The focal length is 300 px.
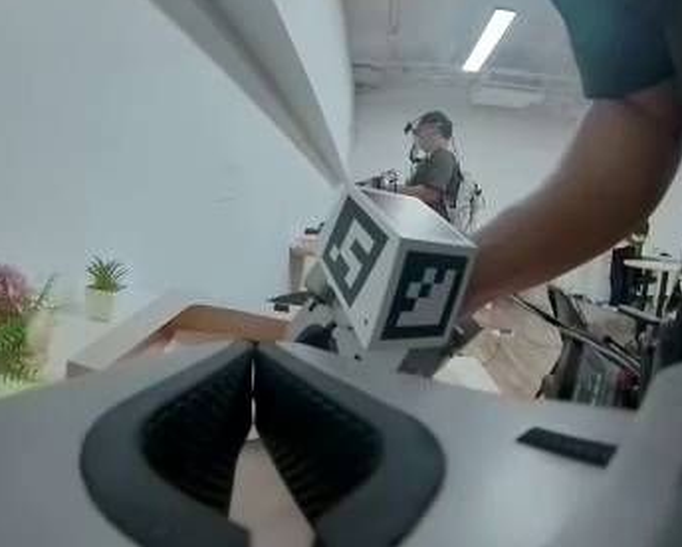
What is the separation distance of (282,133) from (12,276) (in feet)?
4.24

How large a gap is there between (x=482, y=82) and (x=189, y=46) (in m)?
4.17

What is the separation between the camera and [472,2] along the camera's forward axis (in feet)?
7.67

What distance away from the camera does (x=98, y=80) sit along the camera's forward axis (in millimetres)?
281

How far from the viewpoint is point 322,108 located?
1356 millimetres

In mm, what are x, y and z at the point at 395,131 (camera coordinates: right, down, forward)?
(880, -2016, 4161)

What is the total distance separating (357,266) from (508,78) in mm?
4668

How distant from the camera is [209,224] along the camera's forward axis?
740 millimetres

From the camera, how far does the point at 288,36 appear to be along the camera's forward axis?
0.70 metres

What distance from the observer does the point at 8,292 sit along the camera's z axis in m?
0.18

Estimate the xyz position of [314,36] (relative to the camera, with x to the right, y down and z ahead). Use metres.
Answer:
(-0.057, -0.992, 1.026)

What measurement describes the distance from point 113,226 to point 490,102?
4815mm

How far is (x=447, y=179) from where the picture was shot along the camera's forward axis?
156.3cm

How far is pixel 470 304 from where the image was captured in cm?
24.2

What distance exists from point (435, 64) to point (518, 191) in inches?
84.17

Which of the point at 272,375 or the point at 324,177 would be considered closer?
the point at 272,375

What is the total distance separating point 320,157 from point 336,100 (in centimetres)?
54.0

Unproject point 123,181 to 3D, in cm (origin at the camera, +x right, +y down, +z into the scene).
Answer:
(-36.0, -14.4, 39.6)

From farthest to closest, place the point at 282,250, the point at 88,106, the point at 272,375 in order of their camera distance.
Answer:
the point at 282,250 → the point at 88,106 → the point at 272,375

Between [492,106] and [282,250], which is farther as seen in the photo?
[492,106]

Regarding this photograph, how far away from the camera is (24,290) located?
193 mm

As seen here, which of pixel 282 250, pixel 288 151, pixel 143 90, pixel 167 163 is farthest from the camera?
pixel 282 250

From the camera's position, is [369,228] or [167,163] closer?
[369,228]
